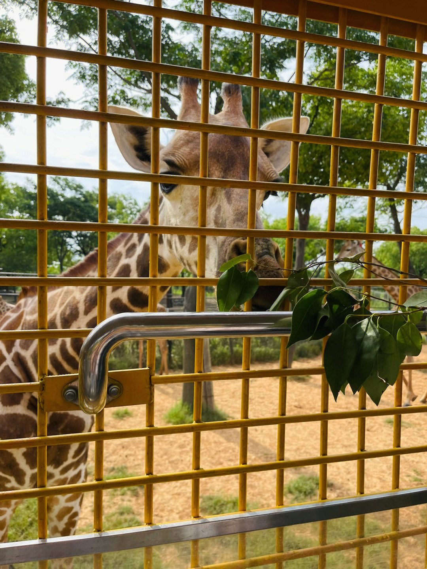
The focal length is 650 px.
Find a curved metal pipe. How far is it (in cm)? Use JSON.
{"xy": [162, 330], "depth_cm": 85.1}
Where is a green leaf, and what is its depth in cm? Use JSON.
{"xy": [339, 357], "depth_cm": 86.4}
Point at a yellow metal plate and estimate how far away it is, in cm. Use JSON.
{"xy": [124, 377], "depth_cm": 97.1}
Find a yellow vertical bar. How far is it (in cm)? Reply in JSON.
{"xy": [40, 267], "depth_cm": 94.4}
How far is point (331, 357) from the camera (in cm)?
87.1
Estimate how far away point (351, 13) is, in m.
1.070
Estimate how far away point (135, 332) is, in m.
0.839
